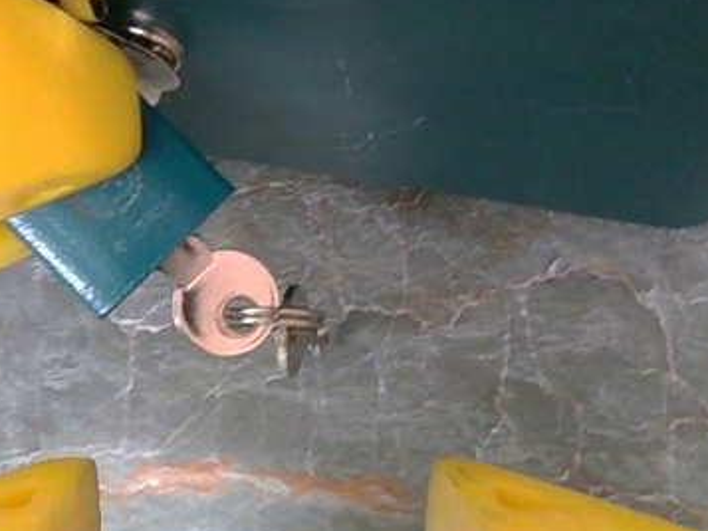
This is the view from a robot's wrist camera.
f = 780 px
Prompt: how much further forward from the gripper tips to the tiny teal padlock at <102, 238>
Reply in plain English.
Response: Only counting the approach direction, the tiny teal padlock at <102, 238> is forward of the fingertip plane by 2.2cm.

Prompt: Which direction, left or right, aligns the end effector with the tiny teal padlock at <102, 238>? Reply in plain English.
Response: Relative to the gripper, the tiny teal padlock at <102, 238> is on the left.

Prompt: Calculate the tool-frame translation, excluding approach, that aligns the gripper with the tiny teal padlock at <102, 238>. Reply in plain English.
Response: To line the gripper up with the tiny teal padlock at <102, 238> in its own frame, it should move 2.2cm to the left and 2.3cm up.

